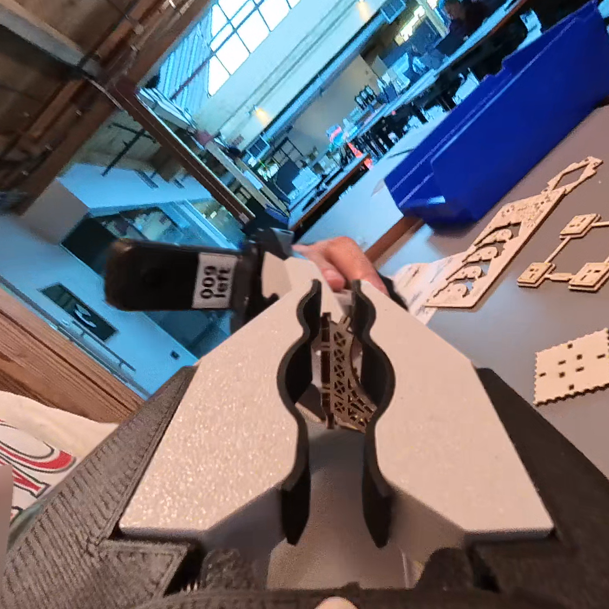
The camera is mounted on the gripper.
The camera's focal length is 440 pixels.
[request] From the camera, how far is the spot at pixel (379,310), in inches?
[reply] About 4.4 in from the camera.
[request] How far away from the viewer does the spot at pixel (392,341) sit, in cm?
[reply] The camera is 10.1 cm from the spot at pixel (392,341).
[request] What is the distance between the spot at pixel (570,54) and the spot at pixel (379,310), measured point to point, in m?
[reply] It comes to 0.607 m.
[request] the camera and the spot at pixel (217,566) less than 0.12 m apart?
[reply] yes
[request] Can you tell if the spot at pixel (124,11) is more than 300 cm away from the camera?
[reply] yes
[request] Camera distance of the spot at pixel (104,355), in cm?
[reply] About 451.5 cm from the camera.
